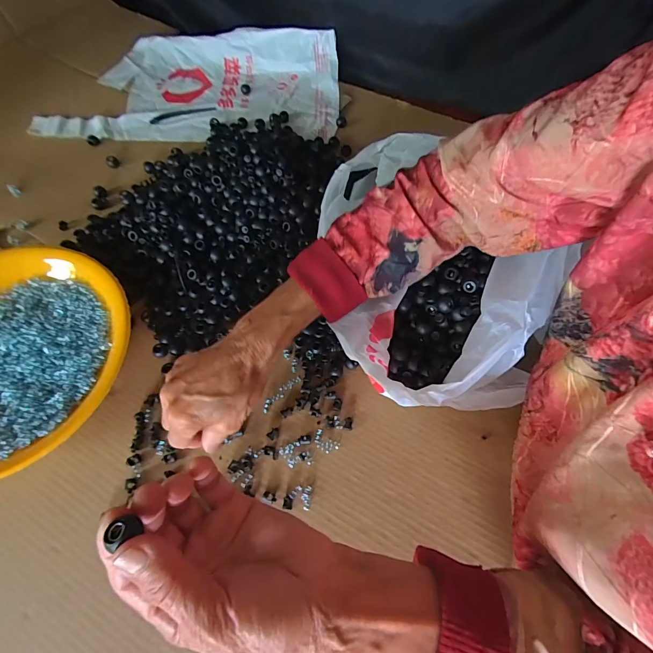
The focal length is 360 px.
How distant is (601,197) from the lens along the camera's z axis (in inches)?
8.78

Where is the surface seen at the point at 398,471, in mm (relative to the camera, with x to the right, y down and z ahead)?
(68, 137, 336)

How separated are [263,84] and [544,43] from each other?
41.5cm

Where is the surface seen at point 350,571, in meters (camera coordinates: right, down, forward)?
(0.014, 0.136, 0.199)

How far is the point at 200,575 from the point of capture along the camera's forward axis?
0.16 m

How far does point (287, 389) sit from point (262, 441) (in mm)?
56

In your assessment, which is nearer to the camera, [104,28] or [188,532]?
[188,532]

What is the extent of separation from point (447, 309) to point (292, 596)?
0.25 m

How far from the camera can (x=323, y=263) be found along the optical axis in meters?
0.28

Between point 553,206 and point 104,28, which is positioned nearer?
point 553,206

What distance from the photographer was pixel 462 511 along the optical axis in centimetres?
32.0

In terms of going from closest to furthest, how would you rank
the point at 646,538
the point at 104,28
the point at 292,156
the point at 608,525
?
the point at 646,538 → the point at 608,525 → the point at 292,156 → the point at 104,28

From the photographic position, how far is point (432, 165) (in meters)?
0.28

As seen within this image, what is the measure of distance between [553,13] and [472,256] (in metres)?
0.34

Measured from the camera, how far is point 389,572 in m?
0.21

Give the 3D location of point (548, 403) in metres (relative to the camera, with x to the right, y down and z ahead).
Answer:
(0.178, 0.061, 0.287)

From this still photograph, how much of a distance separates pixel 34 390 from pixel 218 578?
0.29 meters

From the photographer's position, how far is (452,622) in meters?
0.20

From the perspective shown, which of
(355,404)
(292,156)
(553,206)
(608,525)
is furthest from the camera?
(292,156)

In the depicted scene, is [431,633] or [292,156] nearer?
[431,633]

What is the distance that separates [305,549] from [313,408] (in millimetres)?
165

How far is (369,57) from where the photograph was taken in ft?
1.93

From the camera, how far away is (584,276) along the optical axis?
26.3 centimetres
